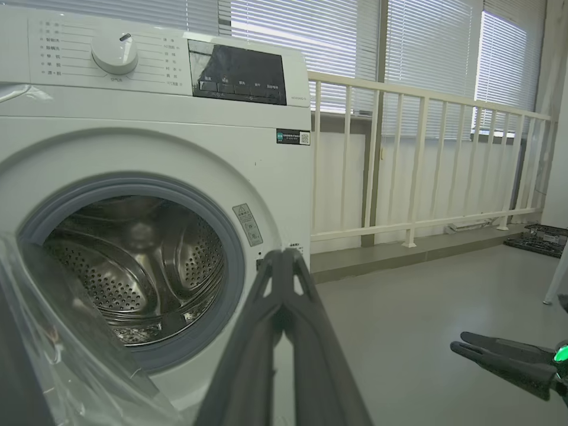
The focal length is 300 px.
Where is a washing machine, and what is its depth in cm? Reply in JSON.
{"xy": [129, 123], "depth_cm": 37.8}
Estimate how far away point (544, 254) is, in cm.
162.3
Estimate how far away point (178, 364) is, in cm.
49.2
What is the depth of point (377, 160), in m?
1.451
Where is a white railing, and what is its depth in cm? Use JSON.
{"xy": [493, 193], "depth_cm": 178.1}
